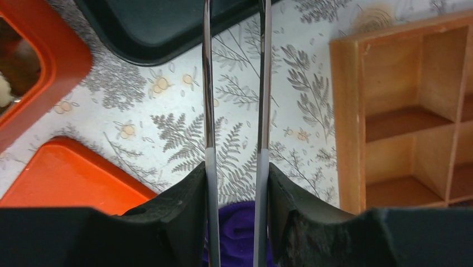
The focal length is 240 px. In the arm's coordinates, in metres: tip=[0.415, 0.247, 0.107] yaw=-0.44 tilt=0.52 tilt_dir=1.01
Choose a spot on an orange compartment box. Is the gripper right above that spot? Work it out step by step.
Orange compartment box: pixel (63, 52)
Going straight down, the gripper lands at: (231, 119)
Gap right in the image ≈ -0.124 m
Gap up in the image ≈ 0.066 m
Image right, in the arm's axes = (cos(yaw), sin(yaw)) = (cos(-0.44), sin(-0.44)) = (0.905, -0.426)
Image up, in the arm's axes = (-sin(yaw), cos(yaw)) = (0.426, 0.905)
Move = gap right × image right + gap up × image up = -0.124 × (0.905, -0.426) + 0.066 × (0.426, 0.905) = (-0.084, 0.113) m
Target = tip + move = (0.415, 0.247) + (-0.084, 0.113) = (0.331, 0.360) m
Length of the move = √((-0.084)² + 0.113²) = 0.141 m
Lined up (within 0.02 m)? 0.141 ≥ 0.02, so no
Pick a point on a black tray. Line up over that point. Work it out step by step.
Black tray: pixel (148, 30)
Going straight down, the gripper lands at: (231, 119)
Gap right in the image ≈ -0.071 m
Gap up in the image ≈ 0.083 m
Image right, in the arm's axes = (cos(yaw), sin(yaw)) = (cos(-0.44), sin(-0.44)) = (0.905, -0.426)
Image up, in the arm's axes = (-sin(yaw), cos(yaw)) = (0.426, 0.905)
Move = gap right × image right + gap up × image up = -0.071 × (0.905, -0.426) + 0.083 × (0.426, 0.905) = (-0.029, 0.105) m
Target = tip + move = (0.415, 0.247) + (-0.029, 0.105) = (0.386, 0.352) m
Length of the move = √((-0.029)² + 0.105²) = 0.109 m
Already lined up (within 0.02 m)? 0.109 ≥ 0.02, so no
